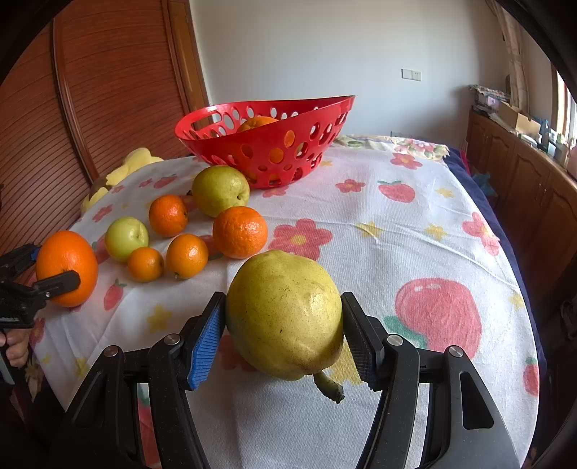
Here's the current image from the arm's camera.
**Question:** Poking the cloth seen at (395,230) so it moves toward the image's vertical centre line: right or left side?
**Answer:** right

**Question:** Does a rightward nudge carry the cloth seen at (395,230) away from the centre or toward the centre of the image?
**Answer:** away from the centre

